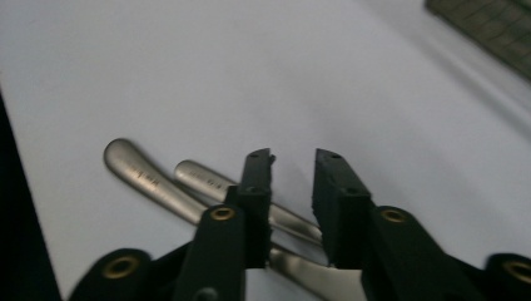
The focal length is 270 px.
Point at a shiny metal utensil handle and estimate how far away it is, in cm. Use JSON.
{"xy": [128, 163], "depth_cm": 14.0}
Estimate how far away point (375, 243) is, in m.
0.063
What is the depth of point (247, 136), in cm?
15.0
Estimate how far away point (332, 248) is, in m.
0.076
